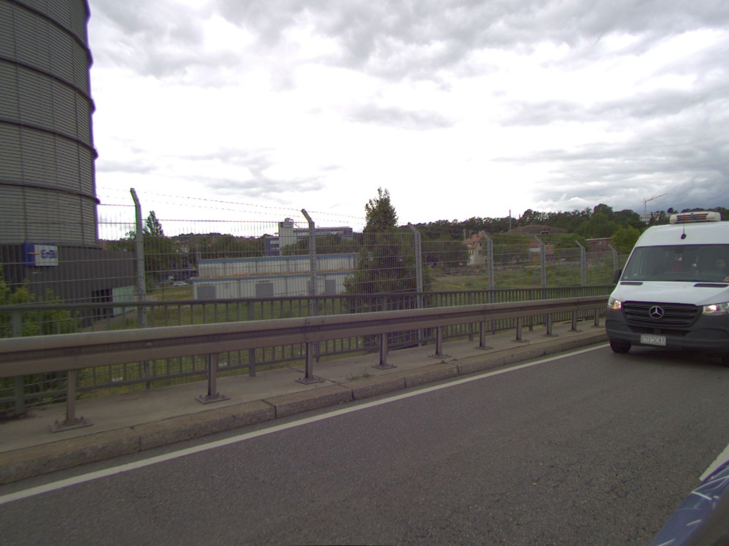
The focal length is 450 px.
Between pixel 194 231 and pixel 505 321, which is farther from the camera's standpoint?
pixel 505 321

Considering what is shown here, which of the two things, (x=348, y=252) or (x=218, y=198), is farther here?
(x=348, y=252)

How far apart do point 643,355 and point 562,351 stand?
1327 mm

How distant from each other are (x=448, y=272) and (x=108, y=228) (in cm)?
631

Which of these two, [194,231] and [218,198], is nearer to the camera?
[194,231]

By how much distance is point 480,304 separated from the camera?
8140 mm

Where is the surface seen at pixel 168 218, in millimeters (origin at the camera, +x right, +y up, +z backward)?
(-2364, 639, -5347)

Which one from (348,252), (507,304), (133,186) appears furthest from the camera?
(507,304)

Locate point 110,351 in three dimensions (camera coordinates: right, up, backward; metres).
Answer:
(-17.66, -5.29, -30.73)

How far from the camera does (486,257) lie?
10098mm

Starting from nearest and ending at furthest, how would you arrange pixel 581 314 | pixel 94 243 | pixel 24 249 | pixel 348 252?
pixel 94 243, pixel 348 252, pixel 581 314, pixel 24 249

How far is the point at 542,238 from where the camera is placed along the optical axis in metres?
12.1

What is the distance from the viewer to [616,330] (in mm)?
8640

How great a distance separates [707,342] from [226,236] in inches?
303

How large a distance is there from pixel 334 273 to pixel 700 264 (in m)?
6.88

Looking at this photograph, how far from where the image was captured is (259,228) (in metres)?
6.24

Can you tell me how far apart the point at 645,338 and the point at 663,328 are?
0.36 m

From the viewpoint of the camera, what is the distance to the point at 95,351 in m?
31.6

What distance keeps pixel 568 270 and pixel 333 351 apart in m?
14.3

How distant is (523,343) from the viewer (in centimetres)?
882

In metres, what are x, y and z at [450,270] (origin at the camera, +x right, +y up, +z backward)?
(1.73, 0.06, -9.25)

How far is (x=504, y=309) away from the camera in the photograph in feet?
28.9

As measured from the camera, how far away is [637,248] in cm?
962
